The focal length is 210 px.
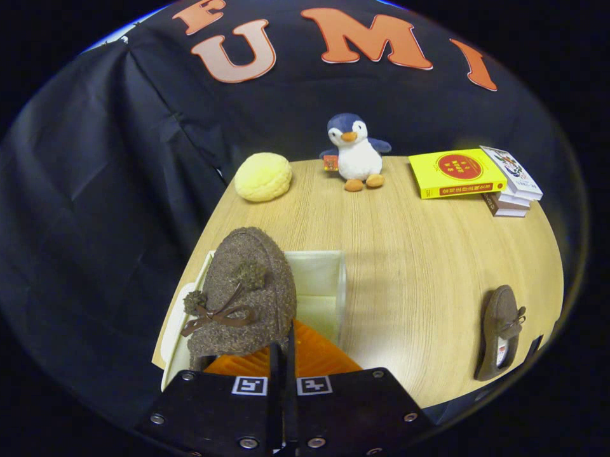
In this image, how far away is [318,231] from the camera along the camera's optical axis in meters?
0.468

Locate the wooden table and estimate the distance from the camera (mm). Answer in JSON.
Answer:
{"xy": [415, 266], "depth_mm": 364}

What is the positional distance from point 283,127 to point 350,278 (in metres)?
0.663

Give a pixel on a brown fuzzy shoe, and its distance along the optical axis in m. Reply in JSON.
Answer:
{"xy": [243, 292], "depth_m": 0.122}

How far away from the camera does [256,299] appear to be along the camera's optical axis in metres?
0.118

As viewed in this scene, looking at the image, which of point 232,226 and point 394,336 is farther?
point 232,226

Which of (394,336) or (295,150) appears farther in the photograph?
(295,150)

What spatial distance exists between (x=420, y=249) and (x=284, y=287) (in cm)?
36.0

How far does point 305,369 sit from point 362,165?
512mm

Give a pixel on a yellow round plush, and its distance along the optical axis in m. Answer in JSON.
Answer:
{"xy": [263, 177], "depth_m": 0.512}

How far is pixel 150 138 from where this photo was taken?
0.611 m

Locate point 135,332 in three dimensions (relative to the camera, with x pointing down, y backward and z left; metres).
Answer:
(0.445, -0.483, 0.616)

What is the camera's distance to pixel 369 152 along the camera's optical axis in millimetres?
482

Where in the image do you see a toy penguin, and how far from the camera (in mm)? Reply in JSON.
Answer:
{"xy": [356, 152], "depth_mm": 483}

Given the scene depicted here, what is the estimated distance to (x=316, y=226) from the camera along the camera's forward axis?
1.575ft

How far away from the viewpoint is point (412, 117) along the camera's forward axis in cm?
52.5

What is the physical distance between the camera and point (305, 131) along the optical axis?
0.704 metres

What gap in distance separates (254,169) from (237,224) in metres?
0.175

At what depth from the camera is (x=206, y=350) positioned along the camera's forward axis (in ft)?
0.290

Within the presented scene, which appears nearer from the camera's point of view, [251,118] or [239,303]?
[239,303]

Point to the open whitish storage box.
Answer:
(328, 279)

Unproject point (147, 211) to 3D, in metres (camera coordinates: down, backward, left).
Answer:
(-0.086, -0.656, 0.622)
